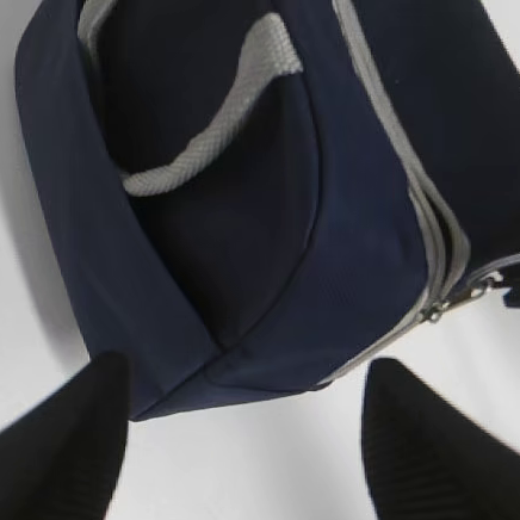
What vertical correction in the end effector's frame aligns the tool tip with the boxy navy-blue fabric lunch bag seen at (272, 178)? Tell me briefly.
Move 3.0 centimeters up.
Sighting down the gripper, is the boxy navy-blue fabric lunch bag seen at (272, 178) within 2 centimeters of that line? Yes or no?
no
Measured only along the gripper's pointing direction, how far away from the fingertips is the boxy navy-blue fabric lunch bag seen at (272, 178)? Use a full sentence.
The gripper's remaining advance to be level with the boxy navy-blue fabric lunch bag seen at (272, 178) is 9.2 centimeters.
